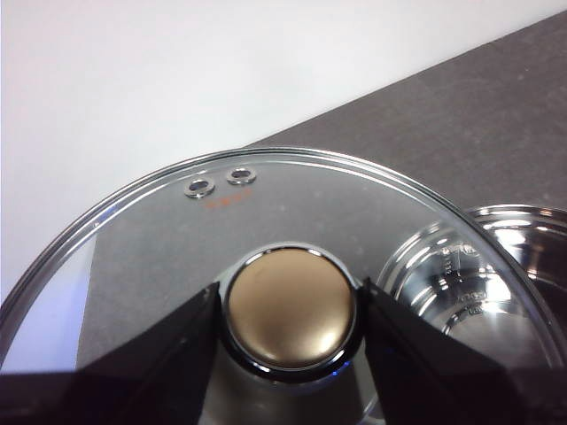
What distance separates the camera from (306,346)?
0.105 metres

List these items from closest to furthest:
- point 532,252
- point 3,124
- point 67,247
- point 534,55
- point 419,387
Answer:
1. point 419,387
2. point 67,247
3. point 532,252
4. point 3,124
5. point 534,55

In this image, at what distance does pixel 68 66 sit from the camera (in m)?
0.635

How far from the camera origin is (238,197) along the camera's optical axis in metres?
0.202

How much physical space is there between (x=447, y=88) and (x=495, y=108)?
0.106 meters

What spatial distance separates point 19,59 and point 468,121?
2.356 ft

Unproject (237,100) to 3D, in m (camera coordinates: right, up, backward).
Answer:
(-0.098, 0.211, -0.752)

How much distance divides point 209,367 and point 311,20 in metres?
0.691

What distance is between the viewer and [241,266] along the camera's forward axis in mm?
120

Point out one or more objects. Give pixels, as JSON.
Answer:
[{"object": "domed glass lid", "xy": [267, 266]}]

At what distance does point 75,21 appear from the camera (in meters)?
0.596

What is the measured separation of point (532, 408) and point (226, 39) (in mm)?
710

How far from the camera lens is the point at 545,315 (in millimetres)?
155

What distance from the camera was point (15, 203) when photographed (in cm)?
76.4

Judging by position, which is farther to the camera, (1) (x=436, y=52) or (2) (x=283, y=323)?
(1) (x=436, y=52)

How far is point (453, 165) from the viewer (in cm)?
63.0

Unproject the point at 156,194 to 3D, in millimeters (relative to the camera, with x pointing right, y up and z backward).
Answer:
(-65, 9, -196)

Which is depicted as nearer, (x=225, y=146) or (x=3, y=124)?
(x=3, y=124)
